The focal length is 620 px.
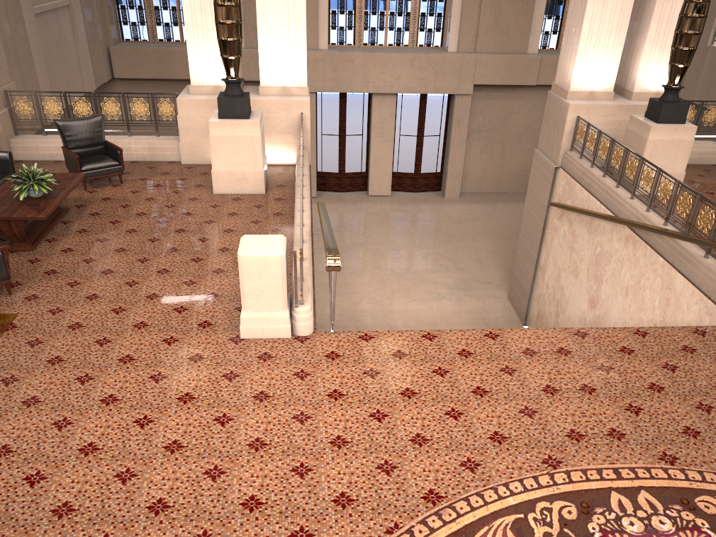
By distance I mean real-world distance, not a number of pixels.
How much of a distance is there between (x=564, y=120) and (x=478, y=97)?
7.32 meters

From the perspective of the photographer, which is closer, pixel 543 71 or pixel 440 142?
pixel 543 71

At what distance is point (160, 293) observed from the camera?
20.1 feet

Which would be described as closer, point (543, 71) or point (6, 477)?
point (6, 477)

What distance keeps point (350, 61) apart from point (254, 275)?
1177 cm

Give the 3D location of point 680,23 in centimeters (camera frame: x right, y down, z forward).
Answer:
(417, -316, 851)

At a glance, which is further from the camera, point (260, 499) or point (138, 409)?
point (138, 409)

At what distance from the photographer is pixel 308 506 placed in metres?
3.73

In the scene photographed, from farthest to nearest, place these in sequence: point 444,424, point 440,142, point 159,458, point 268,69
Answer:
point 440,142
point 268,69
point 444,424
point 159,458

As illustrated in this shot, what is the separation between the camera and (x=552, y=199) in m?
10.5

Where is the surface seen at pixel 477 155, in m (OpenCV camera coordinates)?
(3.30, -3.09, 17.74)

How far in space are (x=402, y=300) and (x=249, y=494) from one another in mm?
8698

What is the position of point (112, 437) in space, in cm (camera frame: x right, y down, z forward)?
(-171, 117, 424)

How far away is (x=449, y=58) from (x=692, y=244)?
1034 centimetres

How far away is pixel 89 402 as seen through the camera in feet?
15.0

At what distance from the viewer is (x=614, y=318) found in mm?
8255

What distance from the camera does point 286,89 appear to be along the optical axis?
9733mm

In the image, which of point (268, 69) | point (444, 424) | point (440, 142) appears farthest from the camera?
point (440, 142)

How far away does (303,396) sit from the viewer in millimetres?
4717

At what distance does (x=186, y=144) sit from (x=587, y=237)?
611 centimetres

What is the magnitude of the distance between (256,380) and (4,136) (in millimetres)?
7001

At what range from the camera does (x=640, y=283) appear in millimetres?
7656

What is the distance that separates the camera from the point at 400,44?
16.7m
